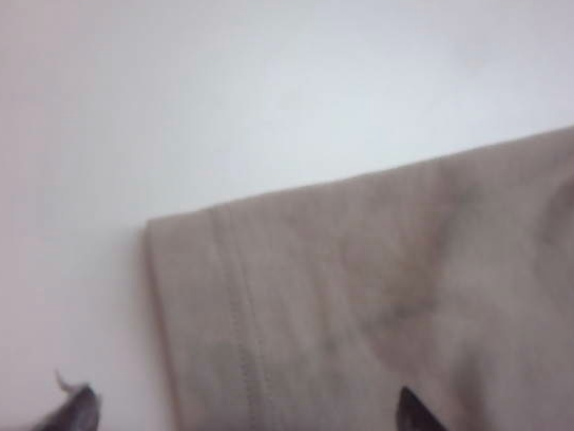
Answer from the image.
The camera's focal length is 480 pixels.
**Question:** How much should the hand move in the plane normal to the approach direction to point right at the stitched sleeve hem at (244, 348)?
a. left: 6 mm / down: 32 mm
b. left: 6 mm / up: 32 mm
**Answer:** a

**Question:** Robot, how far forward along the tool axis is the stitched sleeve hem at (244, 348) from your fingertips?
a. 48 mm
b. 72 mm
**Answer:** a

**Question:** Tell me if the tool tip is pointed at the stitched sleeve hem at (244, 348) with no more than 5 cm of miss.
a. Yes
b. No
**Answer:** a

